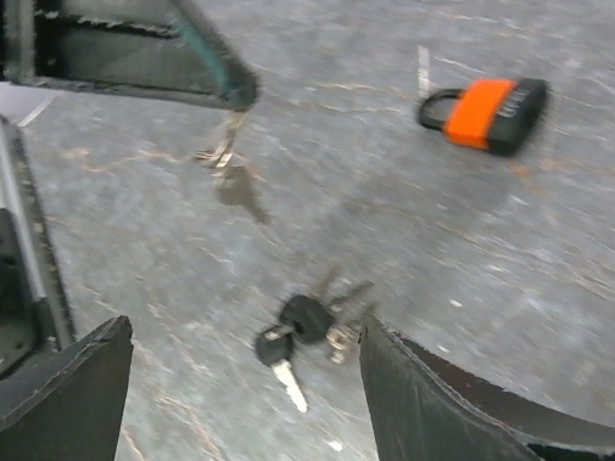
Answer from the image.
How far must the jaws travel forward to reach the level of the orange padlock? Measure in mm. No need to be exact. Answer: about 168 mm
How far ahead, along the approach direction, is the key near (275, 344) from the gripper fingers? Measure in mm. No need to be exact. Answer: about 77 mm
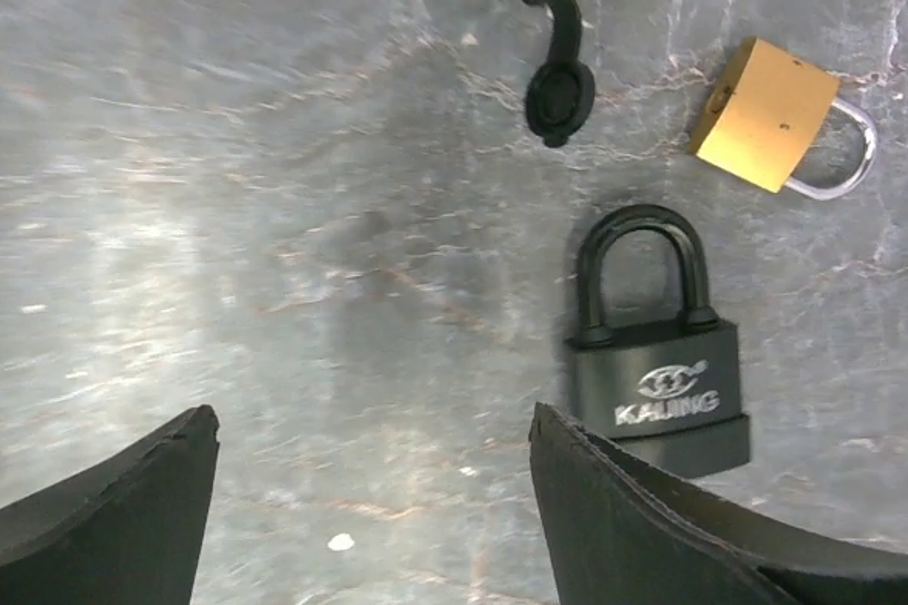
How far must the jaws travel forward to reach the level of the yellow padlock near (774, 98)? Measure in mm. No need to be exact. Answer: about 100 mm
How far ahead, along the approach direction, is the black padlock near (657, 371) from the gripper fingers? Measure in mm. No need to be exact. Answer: about 42 mm
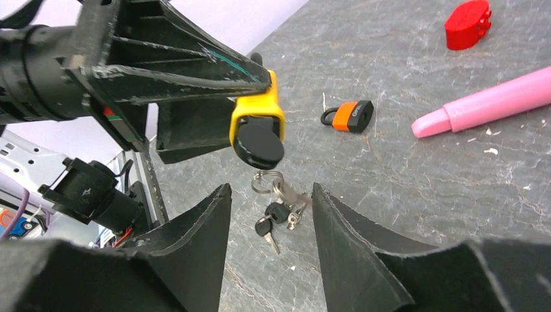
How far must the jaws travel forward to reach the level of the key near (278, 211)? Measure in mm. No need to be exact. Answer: about 87 mm
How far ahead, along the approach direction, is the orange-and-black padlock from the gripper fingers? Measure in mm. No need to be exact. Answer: about 187 mm
